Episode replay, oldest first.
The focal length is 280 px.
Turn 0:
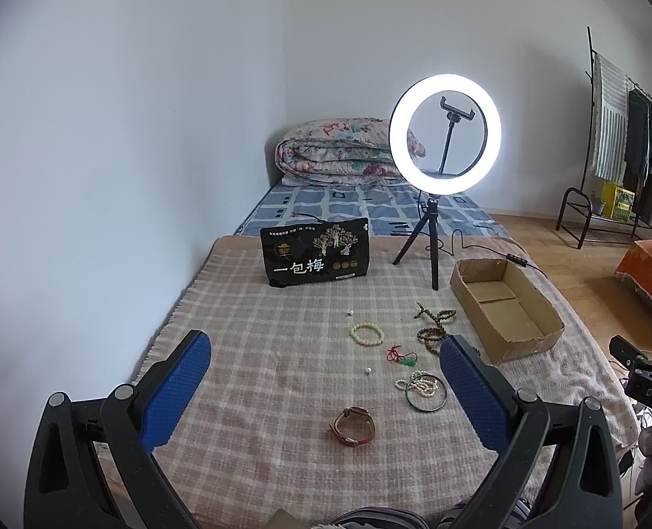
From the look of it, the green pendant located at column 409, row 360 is forty-three centimetres from the camera.
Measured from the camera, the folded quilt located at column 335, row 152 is one hundred twenty-seven centimetres away.
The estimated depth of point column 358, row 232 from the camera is sixty centimetres.
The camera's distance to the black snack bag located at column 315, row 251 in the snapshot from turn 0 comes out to sixty-one centimetres.
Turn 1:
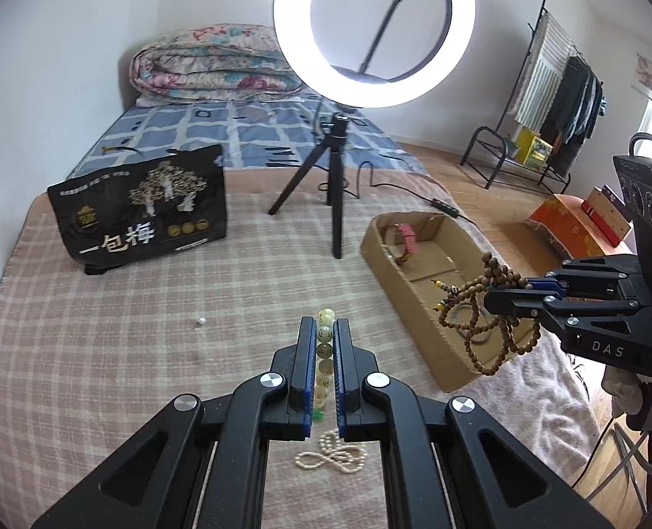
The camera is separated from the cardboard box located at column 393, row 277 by thirty-four centimetres.
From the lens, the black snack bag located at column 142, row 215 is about twenty-nine centimetres away.
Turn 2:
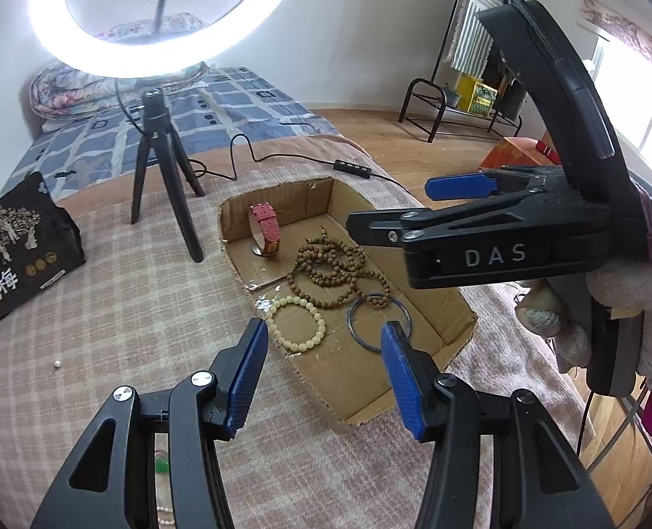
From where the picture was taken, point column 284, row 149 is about fifty-one centimetres away.
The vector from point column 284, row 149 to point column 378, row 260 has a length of thirty-two centimetres.
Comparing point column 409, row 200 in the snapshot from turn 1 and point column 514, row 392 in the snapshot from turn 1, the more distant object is point column 409, row 200 in the snapshot from turn 1.
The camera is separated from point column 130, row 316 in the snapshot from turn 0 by forty-two centimetres.
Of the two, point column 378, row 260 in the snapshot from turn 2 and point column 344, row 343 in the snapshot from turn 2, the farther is point column 378, row 260 in the snapshot from turn 2.
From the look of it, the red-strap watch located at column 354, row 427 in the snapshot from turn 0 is thirty-four centimetres from the camera.
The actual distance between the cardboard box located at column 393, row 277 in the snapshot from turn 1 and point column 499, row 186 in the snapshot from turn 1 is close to two hundred centimetres.
